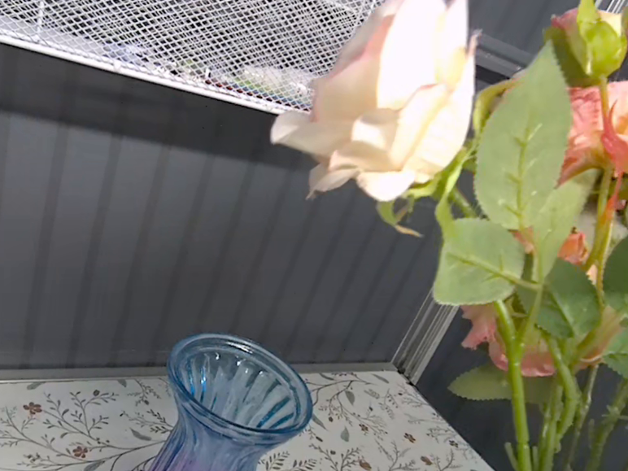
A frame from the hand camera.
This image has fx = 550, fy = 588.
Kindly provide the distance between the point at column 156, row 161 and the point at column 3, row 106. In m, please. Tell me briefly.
Around 0.17 m.
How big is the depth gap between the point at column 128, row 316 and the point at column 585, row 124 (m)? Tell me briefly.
Estimated 0.38 m.
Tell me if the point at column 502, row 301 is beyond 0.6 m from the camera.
No
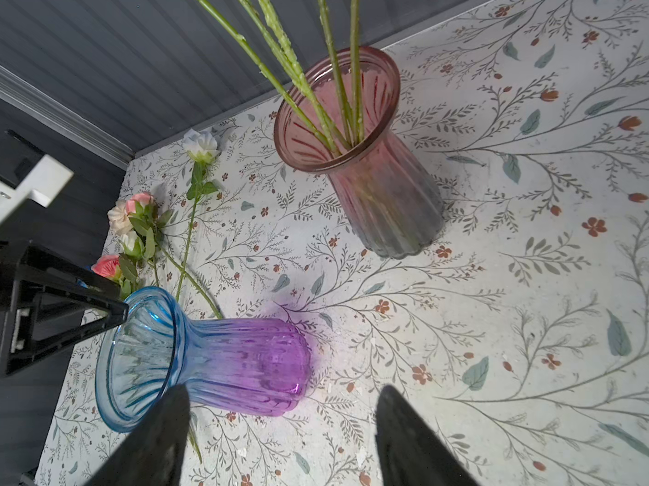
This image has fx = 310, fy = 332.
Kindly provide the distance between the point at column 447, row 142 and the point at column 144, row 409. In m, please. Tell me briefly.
Around 0.42 m.
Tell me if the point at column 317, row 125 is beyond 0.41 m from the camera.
No
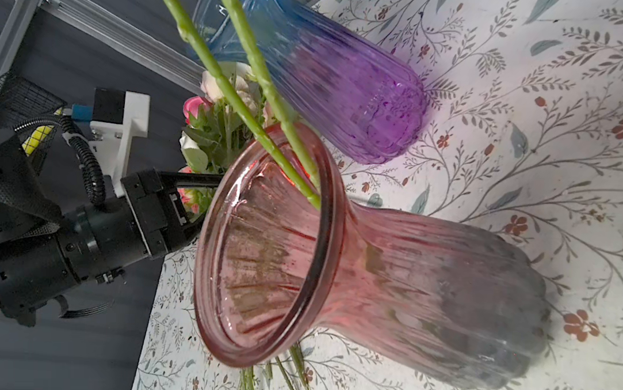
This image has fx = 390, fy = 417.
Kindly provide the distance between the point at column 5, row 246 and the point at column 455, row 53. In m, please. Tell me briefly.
Around 0.42 m.
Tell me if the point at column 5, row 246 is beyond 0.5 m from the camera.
No
